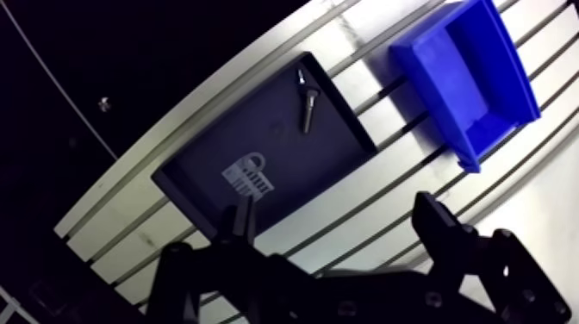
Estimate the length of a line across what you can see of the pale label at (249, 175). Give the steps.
True size ~ 5.1 cm
Opposite edges: (238, 159), (264, 196)
Apparent size = sqrt((264 - 238)**2 + (196 - 159)**2) = 45 px
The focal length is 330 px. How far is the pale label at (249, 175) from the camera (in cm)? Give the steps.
Distance = focal length * true size / apparent size = 330 * 5.1 / 45 = 37.4 cm
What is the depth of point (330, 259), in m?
0.412
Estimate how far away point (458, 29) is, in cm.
30.1
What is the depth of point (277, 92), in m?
0.331
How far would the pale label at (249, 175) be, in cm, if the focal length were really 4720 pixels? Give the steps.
Distance = focal length * true size / apparent size = 4720 * 5.1 / 45 = 534.9 cm
